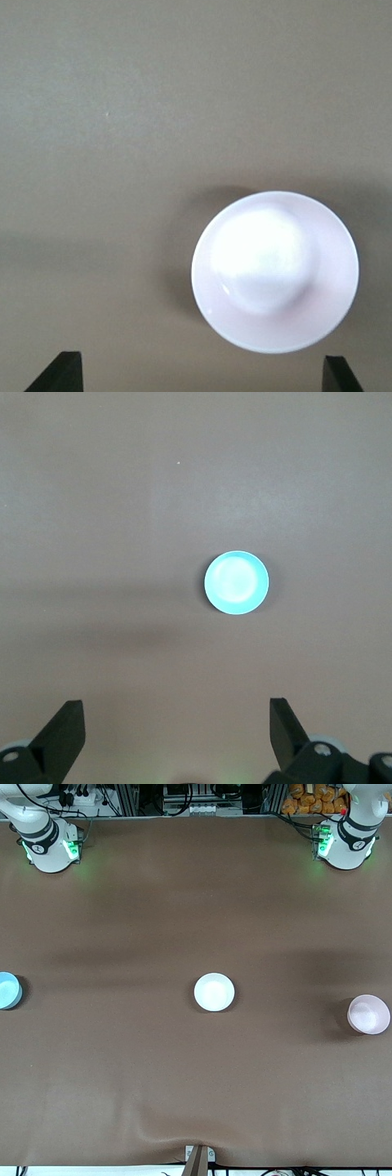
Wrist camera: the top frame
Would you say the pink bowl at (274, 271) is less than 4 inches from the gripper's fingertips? no
